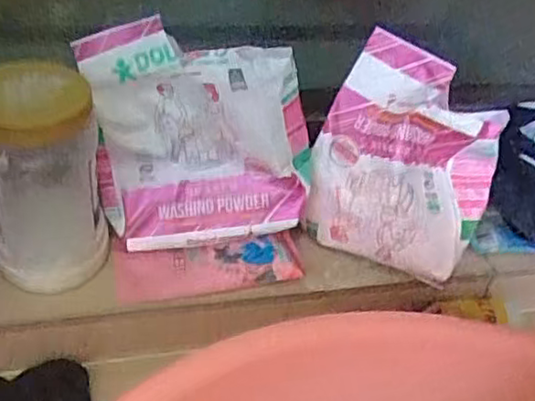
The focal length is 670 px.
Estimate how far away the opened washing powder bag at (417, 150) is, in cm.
62.8
